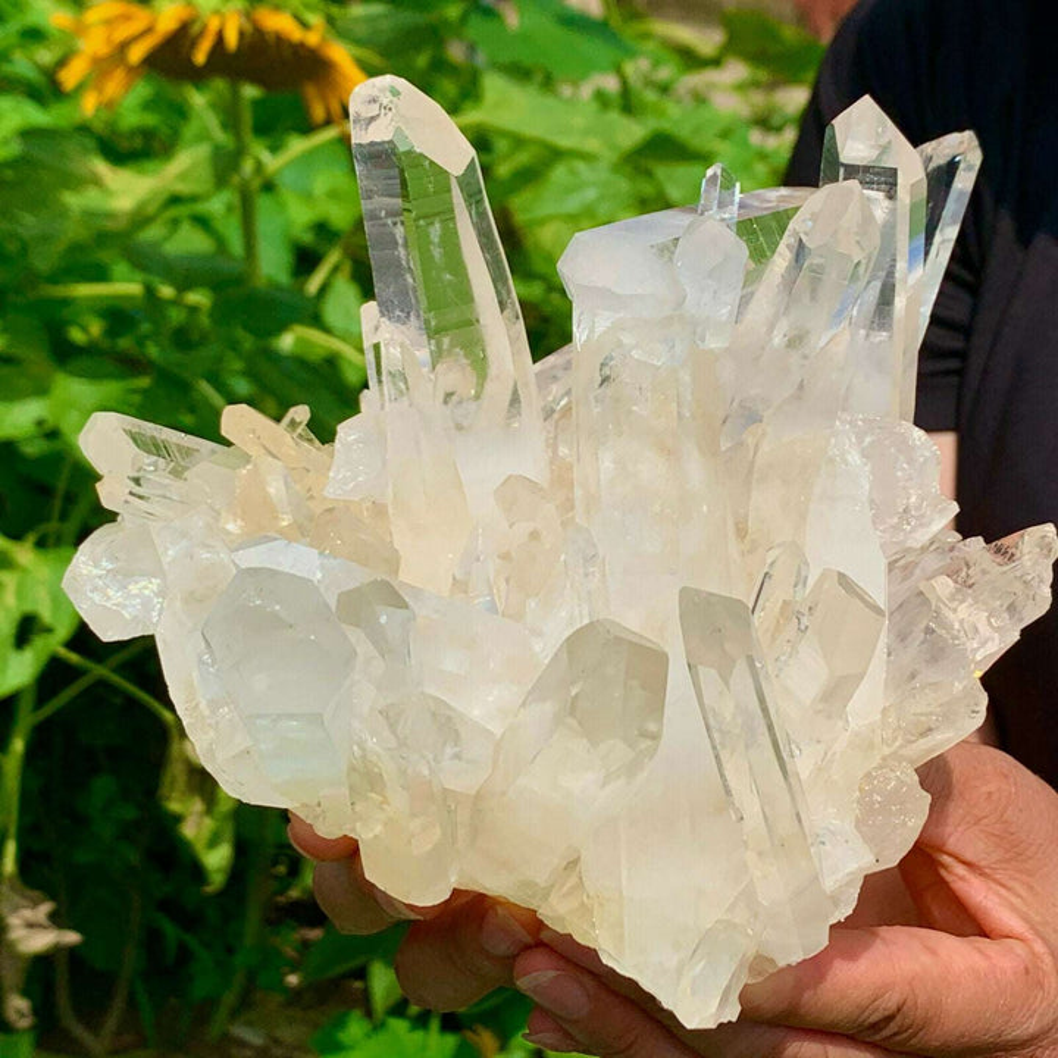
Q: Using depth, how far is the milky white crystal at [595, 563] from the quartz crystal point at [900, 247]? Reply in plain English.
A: Roughly 8 cm.
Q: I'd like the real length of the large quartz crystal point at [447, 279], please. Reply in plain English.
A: Estimated 7 cm.
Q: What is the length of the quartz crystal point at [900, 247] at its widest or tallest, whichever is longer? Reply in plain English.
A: About 6 cm.
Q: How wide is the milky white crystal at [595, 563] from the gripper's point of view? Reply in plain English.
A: Around 16 cm, I'd say.
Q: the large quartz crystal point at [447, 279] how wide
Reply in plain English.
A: 2 cm
